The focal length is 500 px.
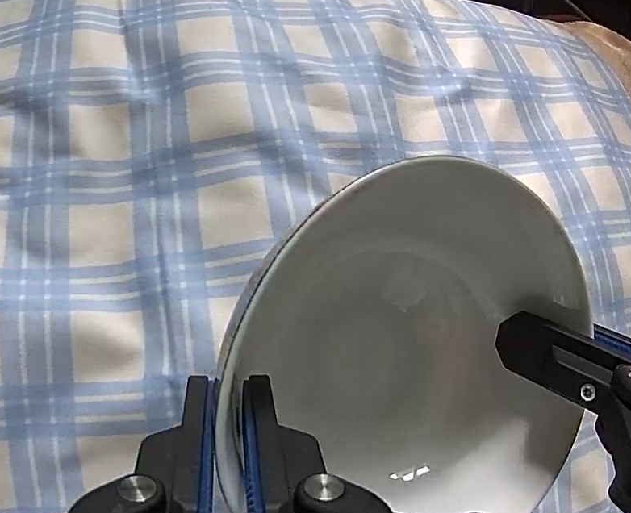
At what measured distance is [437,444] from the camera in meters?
0.15

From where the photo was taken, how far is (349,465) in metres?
0.15

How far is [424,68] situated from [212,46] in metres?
0.12

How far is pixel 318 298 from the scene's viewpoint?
0.14 meters

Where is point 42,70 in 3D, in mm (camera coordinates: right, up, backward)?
(-132, 94, -208)

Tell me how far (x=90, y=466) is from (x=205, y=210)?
0.373 ft

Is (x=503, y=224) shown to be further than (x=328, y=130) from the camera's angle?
No

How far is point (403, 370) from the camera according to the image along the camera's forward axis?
15.8cm

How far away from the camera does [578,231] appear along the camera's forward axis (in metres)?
0.25

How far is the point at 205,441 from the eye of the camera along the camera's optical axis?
0.09m

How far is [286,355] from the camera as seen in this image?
141 mm

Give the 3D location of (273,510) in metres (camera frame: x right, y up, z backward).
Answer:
(-0.006, -0.041, -0.074)

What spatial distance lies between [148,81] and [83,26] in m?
0.06

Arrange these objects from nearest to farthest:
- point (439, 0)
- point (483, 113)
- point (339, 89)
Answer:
point (339, 89) → point (483, 113) → point (439, 0)

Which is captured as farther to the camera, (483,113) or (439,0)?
(439,0)

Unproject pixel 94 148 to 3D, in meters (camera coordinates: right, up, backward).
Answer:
(-0.098, 0.050, -0.204)

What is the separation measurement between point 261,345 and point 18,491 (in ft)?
0.39

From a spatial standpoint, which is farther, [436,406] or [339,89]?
[339,89]

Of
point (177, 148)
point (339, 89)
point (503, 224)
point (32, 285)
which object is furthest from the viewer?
point (339, 89)

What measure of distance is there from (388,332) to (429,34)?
208 millimetres

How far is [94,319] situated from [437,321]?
0.417 ft

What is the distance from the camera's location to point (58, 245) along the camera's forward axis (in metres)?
0.19

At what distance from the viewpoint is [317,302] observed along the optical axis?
0.14 meters
